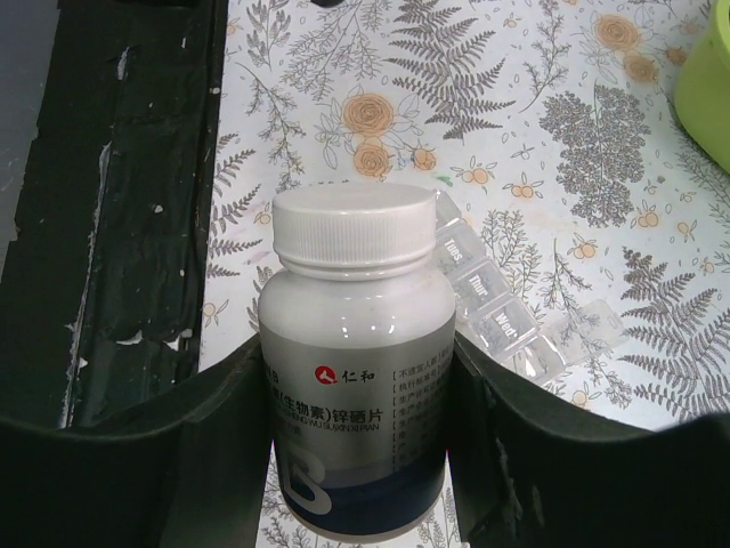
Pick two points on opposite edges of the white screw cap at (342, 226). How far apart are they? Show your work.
Real size ≈ 3.6 cm
Edges: (273, 226), (435, 226)
Size in the image = 435 − 273 = 162 px
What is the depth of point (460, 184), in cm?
33.1
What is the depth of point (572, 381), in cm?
29.1
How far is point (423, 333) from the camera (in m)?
0.099
